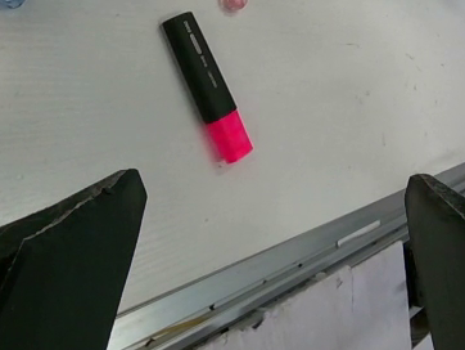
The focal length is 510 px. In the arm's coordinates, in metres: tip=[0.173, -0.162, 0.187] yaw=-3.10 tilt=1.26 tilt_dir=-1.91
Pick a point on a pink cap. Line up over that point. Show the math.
Pink cap: at (228, 133)
Spot straight below the gripper: (27, 200)
Error right in the image ~ 0.118 m
Error up in the image ~ 0.050 m
Image right, in the arm's axes = (cos(yaw), sin(yaw)) = (cos(-3.10), sin(-3.10)) = (-0.999, -0.042)
Image up, in the arm's axes = (-sin(yaw), cos(yaw)) = (0.042, -0.999)
Move = error right * image right + error up * image up = 0.118 * (-0.999, -0.042) + 0.050 * (0.042, -0.999) = (-0.116, -0.055) m
New position = tip + move = (0.173, -0.162) + (-0.116, -0.055) = (0.057, -0.217) m
Length of the move = sqrt((-0.116)**2 + (-0.055)**2) = 0.128 m
Lined up before moving (within 0.02 m)? 0.128 >= 0.02, so no
